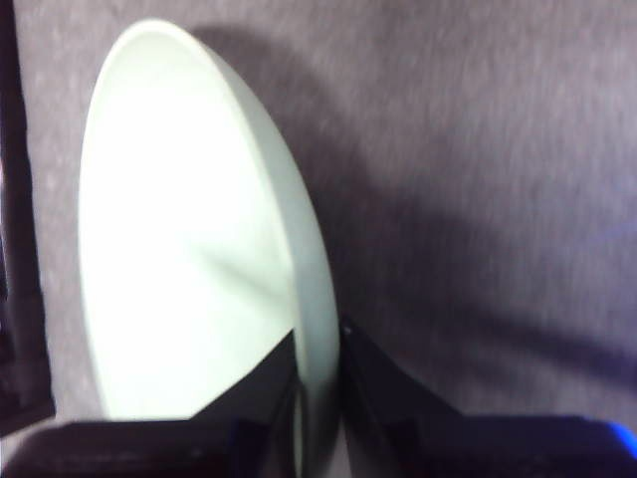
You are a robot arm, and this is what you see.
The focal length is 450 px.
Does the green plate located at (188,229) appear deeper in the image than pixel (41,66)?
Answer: No.
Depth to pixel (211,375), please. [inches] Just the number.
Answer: 7.9
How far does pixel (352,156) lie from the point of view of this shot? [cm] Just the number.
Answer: 15.4
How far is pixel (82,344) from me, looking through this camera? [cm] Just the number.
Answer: 30.8
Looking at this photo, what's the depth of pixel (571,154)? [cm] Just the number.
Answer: 11.6
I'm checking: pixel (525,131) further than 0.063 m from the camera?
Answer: Yes.
